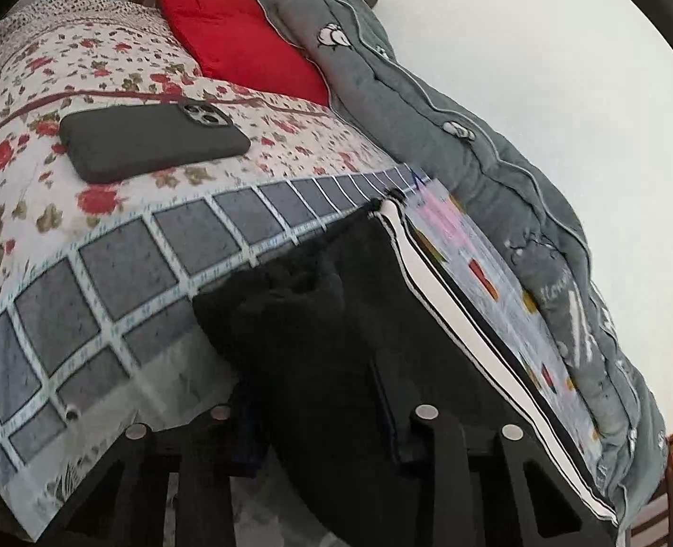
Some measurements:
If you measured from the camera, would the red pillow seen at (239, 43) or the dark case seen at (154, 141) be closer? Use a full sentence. Of the two, the red pillow seen at (239, 43) and the dark case seen at (154, 141), the one nearest the camera is the dark case.
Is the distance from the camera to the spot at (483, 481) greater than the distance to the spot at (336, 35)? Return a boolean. false
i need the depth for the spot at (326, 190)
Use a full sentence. The range from the camera to the spot at (326, 190) is 9.6 inches.
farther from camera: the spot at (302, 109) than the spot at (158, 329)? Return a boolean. true
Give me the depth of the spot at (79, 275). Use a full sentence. The spot at (79, 275) lies at roughly 3.1 inches from the camera.
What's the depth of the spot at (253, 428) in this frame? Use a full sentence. The z-distance from the camera to the spot at (253, 428) is 2.9 inches.
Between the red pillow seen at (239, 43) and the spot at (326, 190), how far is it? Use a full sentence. From the spot at (326, 190) to the red pillow seen at (239, 43) it is 11.2 inches.
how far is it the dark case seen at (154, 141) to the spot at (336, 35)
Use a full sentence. From the dark case seen at (154, 141) to the spot at (336, 35) it is 17.3 inches.
